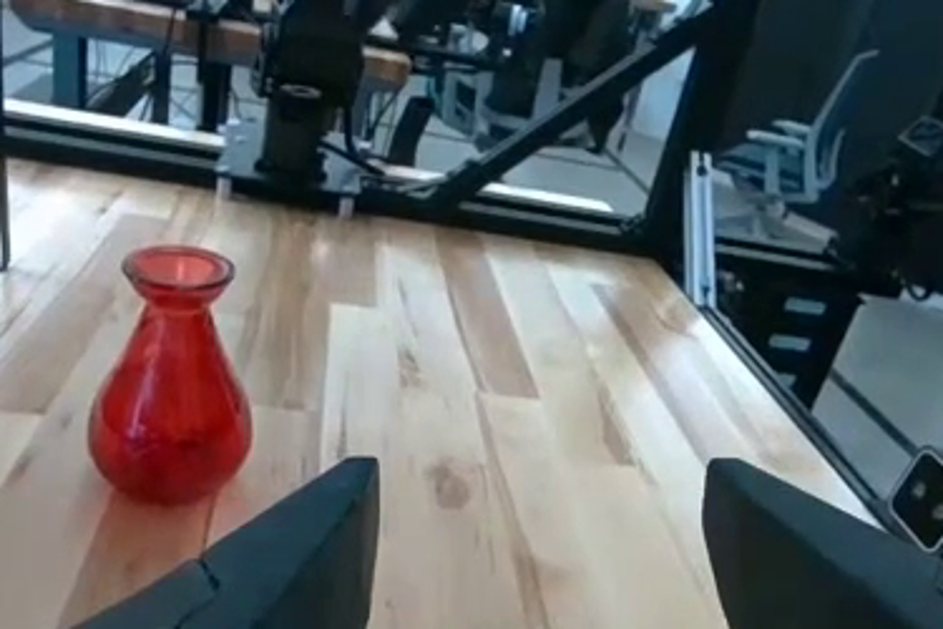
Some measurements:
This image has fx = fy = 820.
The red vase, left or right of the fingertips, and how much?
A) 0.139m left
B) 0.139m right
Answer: A) 0.139m left
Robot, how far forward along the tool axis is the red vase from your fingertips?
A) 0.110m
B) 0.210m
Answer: B) 0.210m
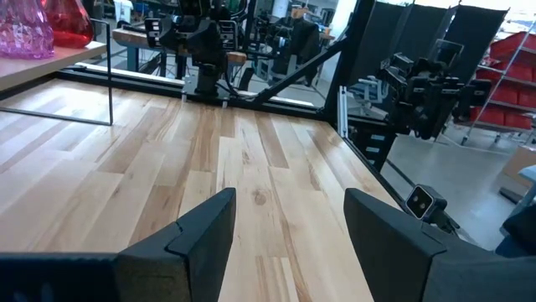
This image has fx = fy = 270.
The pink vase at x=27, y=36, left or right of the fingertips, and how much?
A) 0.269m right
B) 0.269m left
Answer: B) 0.269m left
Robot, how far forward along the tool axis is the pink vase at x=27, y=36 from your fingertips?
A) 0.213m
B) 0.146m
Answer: A) 0.213m
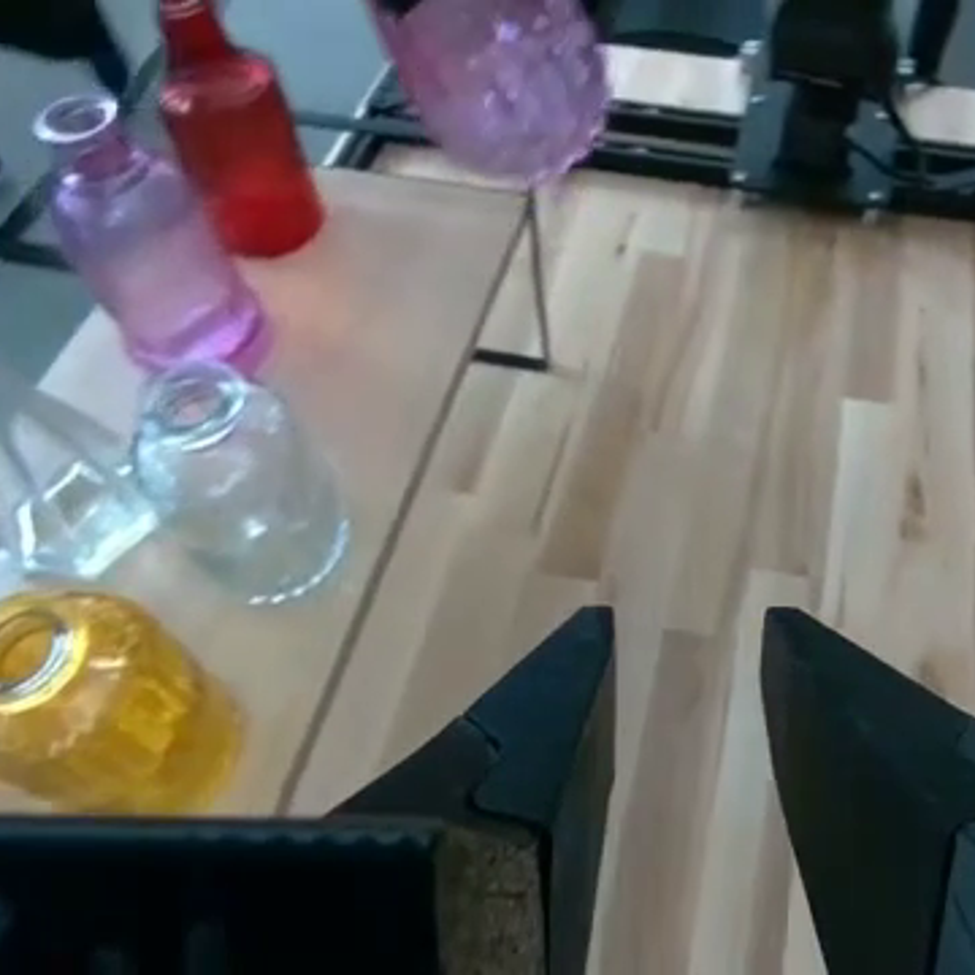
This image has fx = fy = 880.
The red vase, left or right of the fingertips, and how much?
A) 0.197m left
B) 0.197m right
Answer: A) 0.197m left
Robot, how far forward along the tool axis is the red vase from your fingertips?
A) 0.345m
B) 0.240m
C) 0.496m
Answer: A) 0.345m
